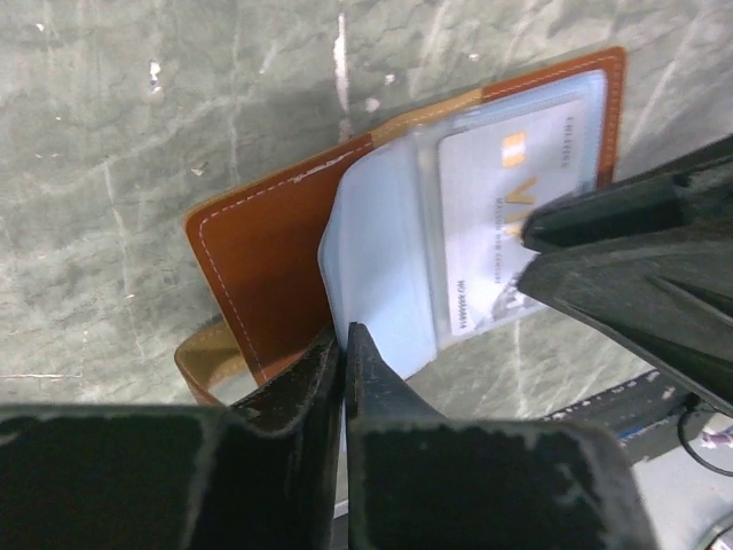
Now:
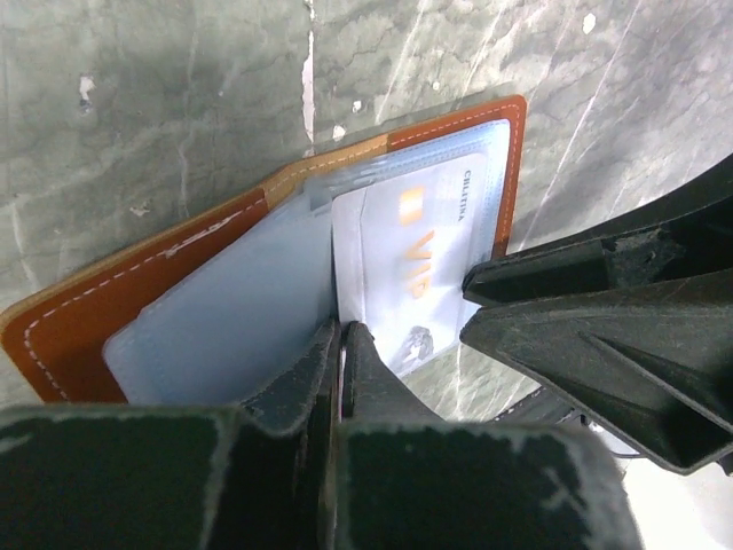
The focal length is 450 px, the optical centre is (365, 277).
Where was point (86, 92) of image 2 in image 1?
[155, 74]
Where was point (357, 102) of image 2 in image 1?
[390, 75]
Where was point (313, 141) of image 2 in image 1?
[347, 112]
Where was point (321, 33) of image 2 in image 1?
[350, 13]
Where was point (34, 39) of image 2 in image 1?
[118, 35]
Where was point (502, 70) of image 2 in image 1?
[550, 37]
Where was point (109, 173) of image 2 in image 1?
[173, 139]
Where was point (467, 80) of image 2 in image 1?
[508, 50]
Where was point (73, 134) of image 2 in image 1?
[146, 108]
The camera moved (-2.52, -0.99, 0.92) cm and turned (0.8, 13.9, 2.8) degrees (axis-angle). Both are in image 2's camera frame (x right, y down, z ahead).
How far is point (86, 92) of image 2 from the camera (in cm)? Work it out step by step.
Same point in image 1: (155, 74)
Lens distortion: small
With the camera's turn undone = (155, 74) rotated by (-0.8, -13.9, -2.8) degrees = (-8, 63)
Shift in x = -8 − 86 = -94 px
Pixels from centre = -8 − 365 = -373 px
Depth = (focal length × move right − pixels from centre × move ahead) / shift = (450 × (-2.52) − (-373) × 0.92) / (-94) = (-1134 − (-343.16)) / (-94) = -790.84 / (-94) = 8.4 cm
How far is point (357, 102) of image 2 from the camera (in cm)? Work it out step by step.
Same point in image 1: (390, 75)
Lens distortion: small
With the camera's turn undone = (390, 75) rotated by (-0.8, -13.9, -2.8) degrees = (270, 81)
Shift in x = 270 − 357 = -87 px
Pixels from centre = 270 − 365 = -95 px
Depth = (focal length × move right − pixels from centre × move ahead) / shift = (450 × (-2.52) − (-95) × 0.92) / (-87) = (-1134 − (-87.4)) / (-87) = -1046.6 / (-87) = 12.0 cm
